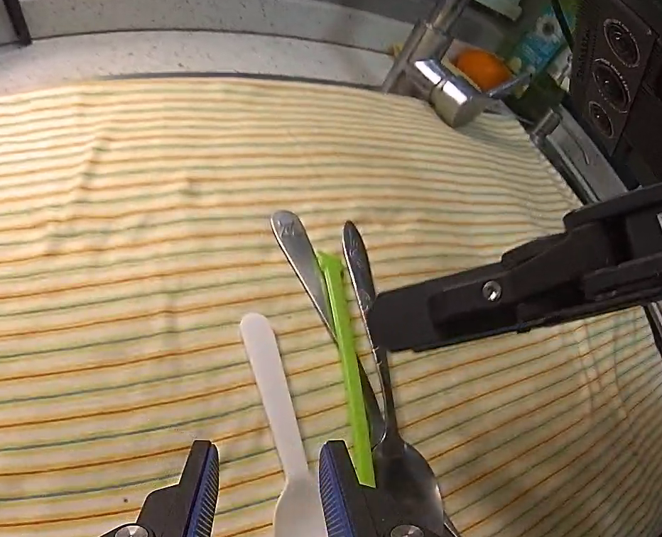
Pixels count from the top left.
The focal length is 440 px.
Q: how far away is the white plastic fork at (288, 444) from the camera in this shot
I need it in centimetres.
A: Approximately 15.4 cm
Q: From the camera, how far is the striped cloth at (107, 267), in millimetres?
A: Approximately 170 mm
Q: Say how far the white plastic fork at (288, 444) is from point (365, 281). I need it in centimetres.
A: Approximately 9.2 cm
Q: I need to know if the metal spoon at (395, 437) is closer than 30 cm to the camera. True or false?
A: True
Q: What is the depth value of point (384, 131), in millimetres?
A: Approximately 306 mm
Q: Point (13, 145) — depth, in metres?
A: Approximately 0.185 m
